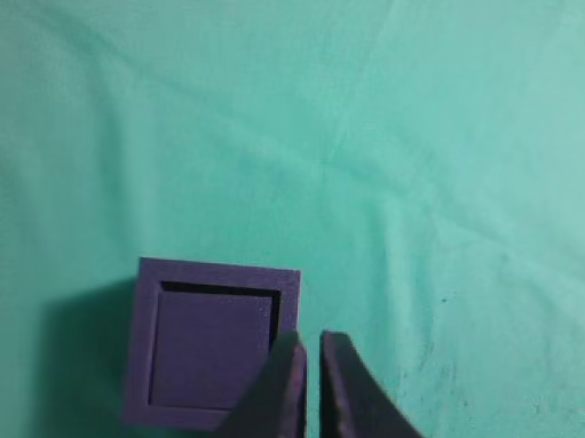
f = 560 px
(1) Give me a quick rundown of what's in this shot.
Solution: A dark purple square block or box with a raised rim sits on a wrinkled green cloth, with dark gripper fingers poking in at the bottom edge.
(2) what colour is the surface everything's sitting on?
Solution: It's a teal green.
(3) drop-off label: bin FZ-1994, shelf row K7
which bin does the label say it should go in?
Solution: It should go in bin FZ-1994.
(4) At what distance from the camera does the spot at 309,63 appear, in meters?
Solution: ~0.369 m.
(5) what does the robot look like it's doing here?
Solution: It looks like the gripper is lining up with an object to pick it up or having just put it down.
